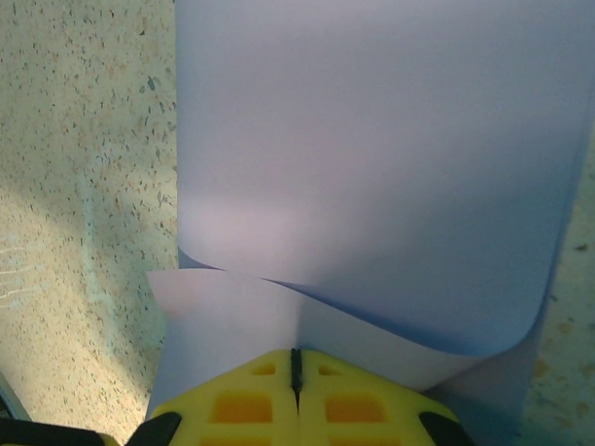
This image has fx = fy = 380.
range to the point at (x=200, y=113): 0.107 meters
deeper of the point at (x=429, y=176) and the speckled bench at pixel (x=69, y=188): the speckled bench at pixel (x=69, y=188)
farther from lens, the point at (x=302, y=193) or the point at (x=147, y=28): the point at (x=147, y=28)
the point at (x=245, y=356) or the point at (x=144, y=232) farther away: the point at (x=144, y=232)
distance camera to the point at (x=39, y=210): 0.215 meters
